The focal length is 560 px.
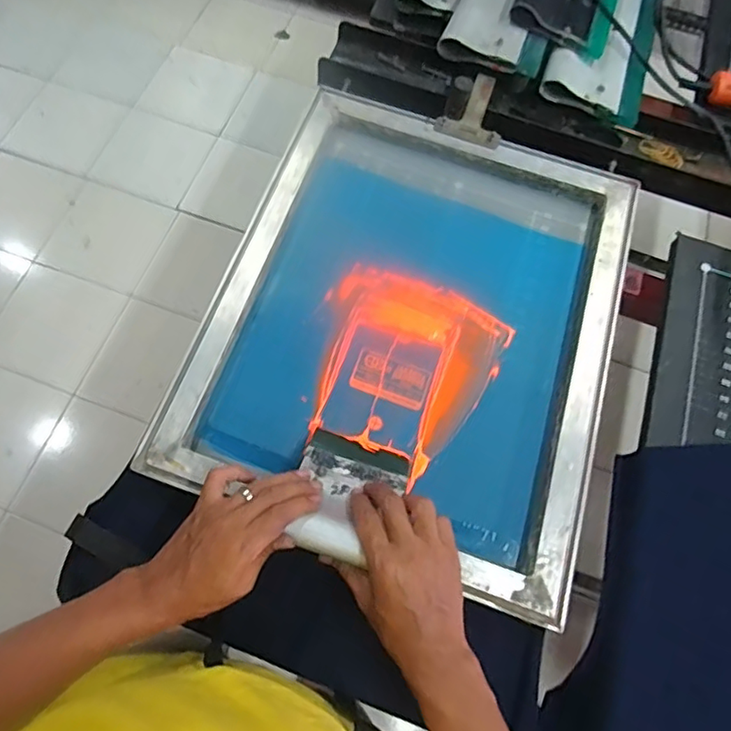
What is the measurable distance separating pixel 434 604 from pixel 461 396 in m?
0.22

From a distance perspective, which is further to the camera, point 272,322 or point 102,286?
point 102,286

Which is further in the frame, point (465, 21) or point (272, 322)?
point (465, 21)

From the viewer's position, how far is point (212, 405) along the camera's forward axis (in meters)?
0.57

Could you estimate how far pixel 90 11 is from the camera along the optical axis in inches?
68.74

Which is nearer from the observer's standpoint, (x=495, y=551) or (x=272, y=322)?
(x=495, y=551)

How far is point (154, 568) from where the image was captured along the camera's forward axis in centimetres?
45.2

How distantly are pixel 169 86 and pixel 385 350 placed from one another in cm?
149.1

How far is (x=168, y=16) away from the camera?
1761 millimetres

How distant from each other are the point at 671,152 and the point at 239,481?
0.67 meters

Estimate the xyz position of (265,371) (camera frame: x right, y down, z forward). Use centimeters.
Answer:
(-10.7, 0.6, 59.3)

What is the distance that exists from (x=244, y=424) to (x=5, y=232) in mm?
1370

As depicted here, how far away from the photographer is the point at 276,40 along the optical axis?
1.76 metres

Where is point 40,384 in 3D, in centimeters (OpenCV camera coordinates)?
(-79.8, 4.6, 133.7)

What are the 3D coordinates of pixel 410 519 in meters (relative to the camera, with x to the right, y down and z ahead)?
(0.037, 0.128, 0.476)

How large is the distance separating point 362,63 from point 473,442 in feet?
1.75

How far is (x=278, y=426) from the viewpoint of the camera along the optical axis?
571 mm

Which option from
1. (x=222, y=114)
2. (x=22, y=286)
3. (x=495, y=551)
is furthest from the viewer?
(x=222, y=114)

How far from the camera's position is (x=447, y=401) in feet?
1.95

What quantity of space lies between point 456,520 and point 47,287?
1333mm

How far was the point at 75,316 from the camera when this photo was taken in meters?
1.41

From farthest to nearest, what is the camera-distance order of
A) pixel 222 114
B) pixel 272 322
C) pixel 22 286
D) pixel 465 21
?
pixel 222 114, pixel 22 286, pixel 465 21, pixel 272 322

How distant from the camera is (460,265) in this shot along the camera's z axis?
65.3 cm
